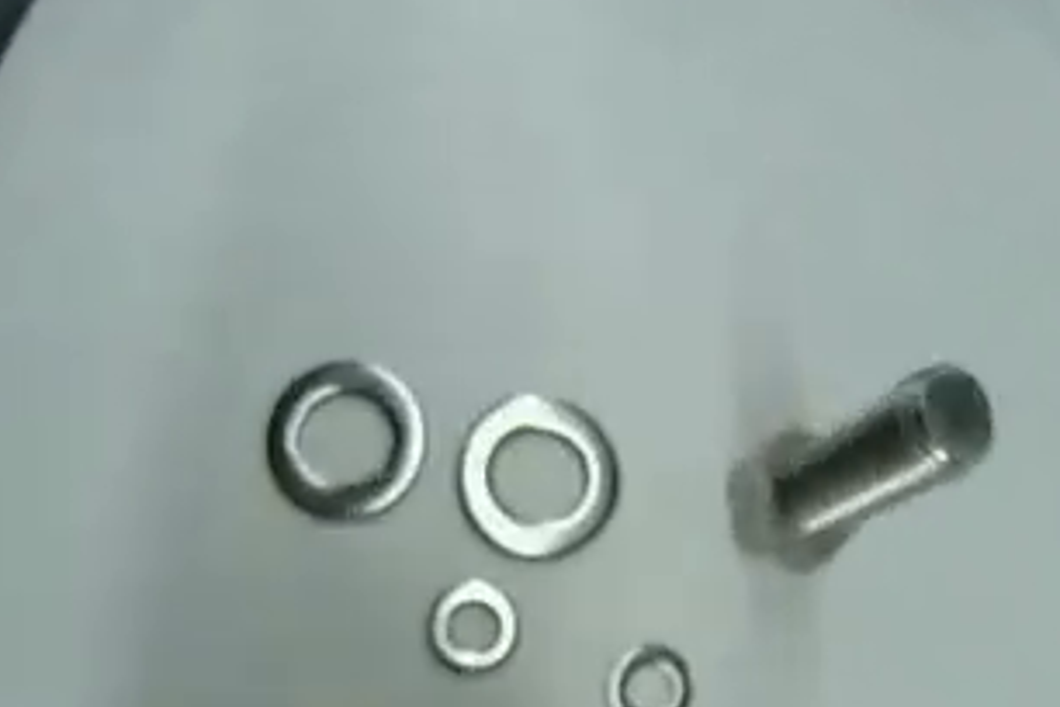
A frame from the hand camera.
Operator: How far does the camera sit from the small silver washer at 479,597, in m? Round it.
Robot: Around 0.15 metres.
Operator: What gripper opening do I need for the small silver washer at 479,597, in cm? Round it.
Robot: I'd put it at 2 centimetres.
